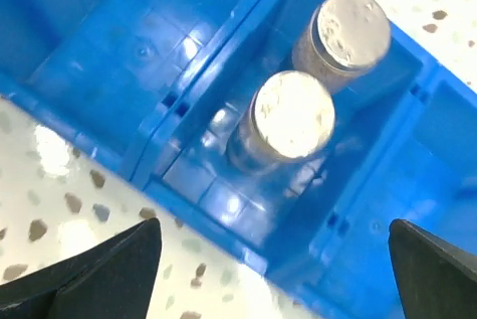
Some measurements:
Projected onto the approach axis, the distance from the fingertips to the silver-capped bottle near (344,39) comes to 173 millimeters.
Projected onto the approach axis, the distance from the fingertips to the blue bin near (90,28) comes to 275 millimeters.
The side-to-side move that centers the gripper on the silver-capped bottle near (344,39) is 48 millimeters to the right.
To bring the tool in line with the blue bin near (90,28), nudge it left.
